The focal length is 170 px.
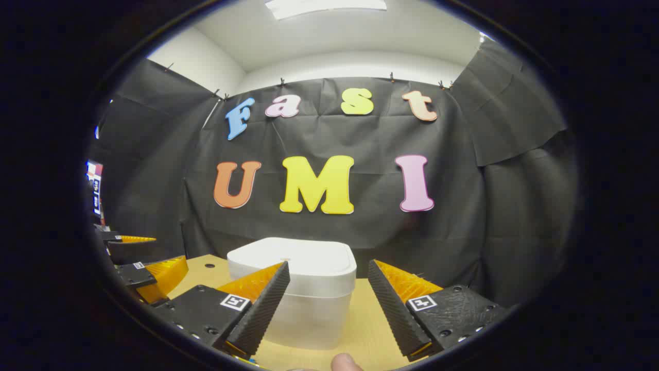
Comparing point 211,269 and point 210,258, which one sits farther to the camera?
point 210,258

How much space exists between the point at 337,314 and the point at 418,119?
40.18 inches

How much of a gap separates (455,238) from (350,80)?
1.28 metres

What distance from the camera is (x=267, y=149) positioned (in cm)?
85.6

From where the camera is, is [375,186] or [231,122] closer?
[375,186]

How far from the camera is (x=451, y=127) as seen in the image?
0.70m

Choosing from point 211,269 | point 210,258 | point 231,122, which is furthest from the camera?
point 231,122

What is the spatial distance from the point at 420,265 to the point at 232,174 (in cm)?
117.1

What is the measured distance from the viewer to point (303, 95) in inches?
36.45

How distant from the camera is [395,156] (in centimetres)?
76.0

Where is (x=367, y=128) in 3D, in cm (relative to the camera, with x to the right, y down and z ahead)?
(19.6, -38.4, 82.3)

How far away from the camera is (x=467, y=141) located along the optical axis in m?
0.67

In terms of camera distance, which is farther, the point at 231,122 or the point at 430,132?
the point at 231,122

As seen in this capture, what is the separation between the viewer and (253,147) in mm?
867

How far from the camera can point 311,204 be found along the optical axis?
2.526 feet

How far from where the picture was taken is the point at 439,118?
0.73 m

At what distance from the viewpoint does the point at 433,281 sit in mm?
614

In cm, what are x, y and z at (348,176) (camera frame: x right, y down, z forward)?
(8.3, -7.4, 77.2)

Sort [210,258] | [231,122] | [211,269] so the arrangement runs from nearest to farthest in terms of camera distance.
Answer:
[211,269] < [210,258] < [231,122]

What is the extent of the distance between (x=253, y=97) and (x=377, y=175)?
110.2cm

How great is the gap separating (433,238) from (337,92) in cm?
111.4

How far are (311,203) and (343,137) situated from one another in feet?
1.38

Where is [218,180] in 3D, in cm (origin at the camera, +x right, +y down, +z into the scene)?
(-69.8, -7.1, 83.8)
